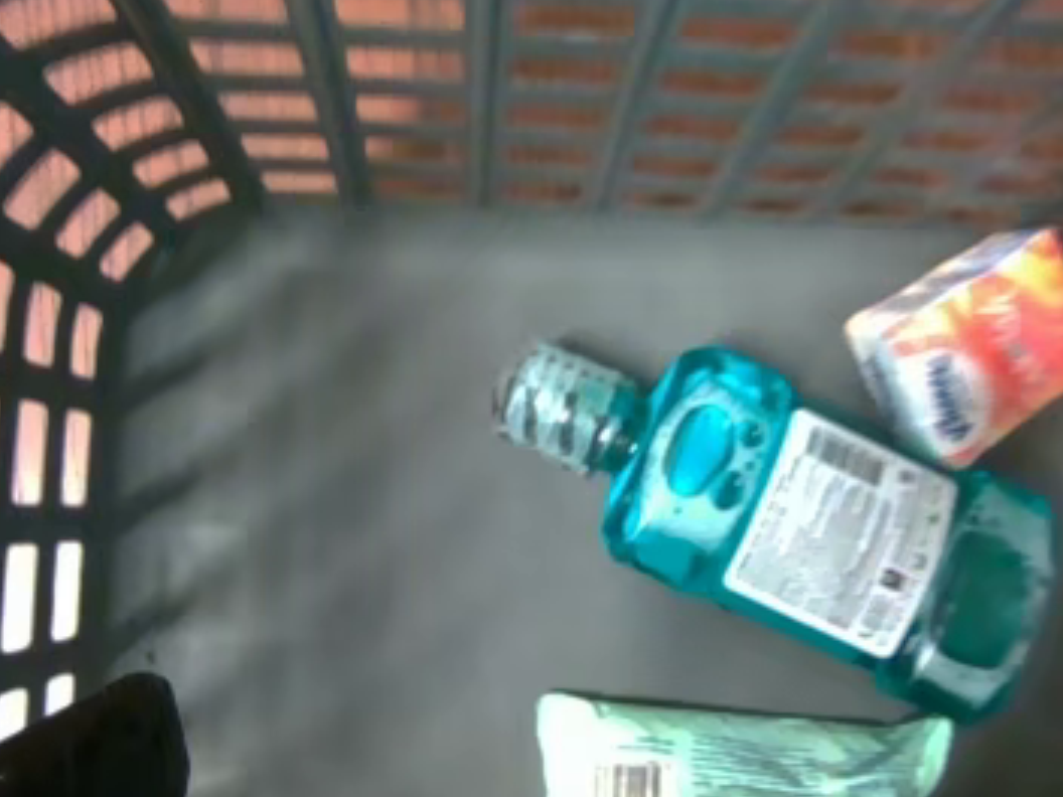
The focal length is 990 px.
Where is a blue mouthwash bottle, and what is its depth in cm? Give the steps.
Position in the image: (871, 550)
Edge pixels: (507, 374), (1038, 630)
Span in pixels = sqrt((1038 - 507)**2 + (630 - 374)**2) = 589 px
Actual span ~ 17.6 cm
Depth = focal length * actual span / span in pixels = 990 * 17.6 / 589 = 29.6 cm
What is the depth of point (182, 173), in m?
0.265
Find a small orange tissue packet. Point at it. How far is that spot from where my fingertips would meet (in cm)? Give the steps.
Where the fingertips would meet: at (632, 735), depth ~ 9.5 cm
Small orange tissue packet: at (979, 342), depth ~ 30.9 cm
Ahead = object depth - fingertip depth = 30.9 - 9.5 = 21.4 cm
Right of the fingertips ~ 10.7 cm
Down from the fingertips ~ -4.8 cm
Straight-line distance = sqrt(ahead**2 + right**2 + down**2) = sqrt(21.4**2 + 10.7**2 + (-4.8)**2) = 24.4 cm
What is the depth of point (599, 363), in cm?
29.4
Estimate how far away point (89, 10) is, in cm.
19.7
